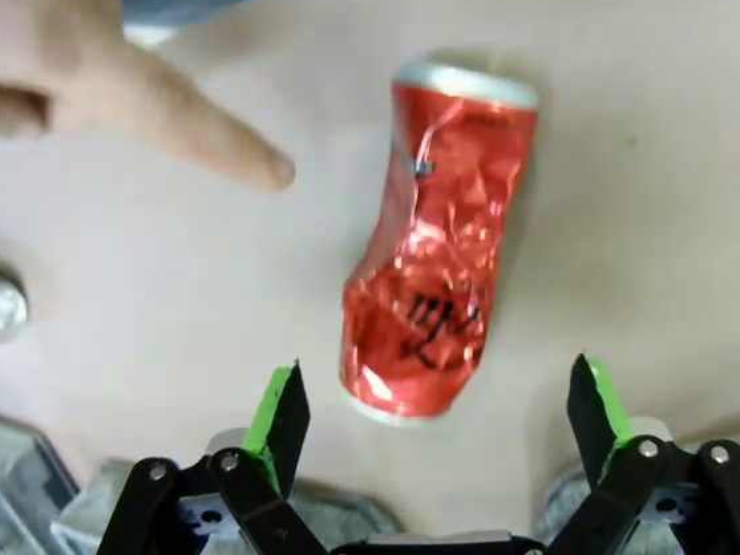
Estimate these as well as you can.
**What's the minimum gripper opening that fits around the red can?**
It's about 4.3 cm across.

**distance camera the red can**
Somewhere near 15.6 cm.

